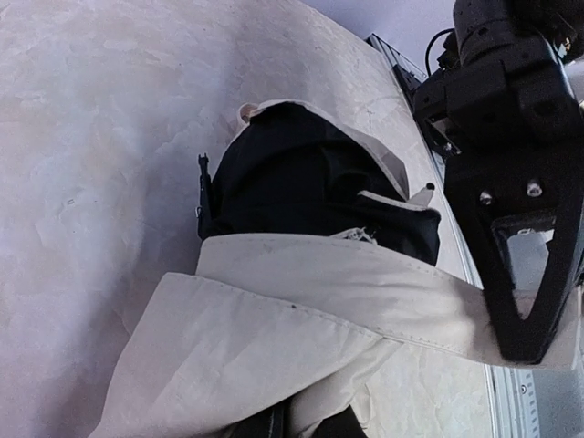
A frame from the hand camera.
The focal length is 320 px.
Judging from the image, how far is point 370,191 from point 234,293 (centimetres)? 5.2 cm
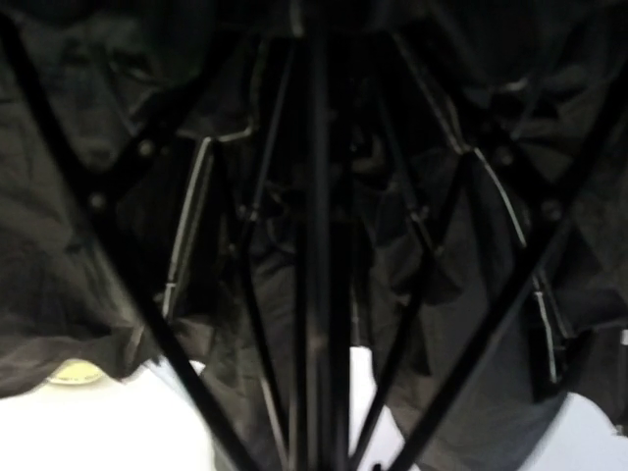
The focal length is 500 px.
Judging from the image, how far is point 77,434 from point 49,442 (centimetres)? 4.2 cm
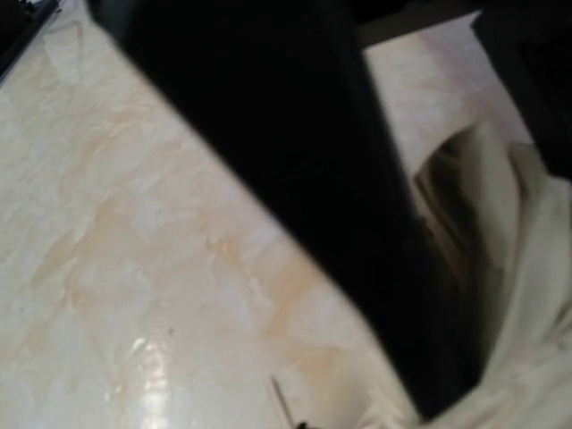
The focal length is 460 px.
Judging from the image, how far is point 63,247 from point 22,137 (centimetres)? 12.0 cm
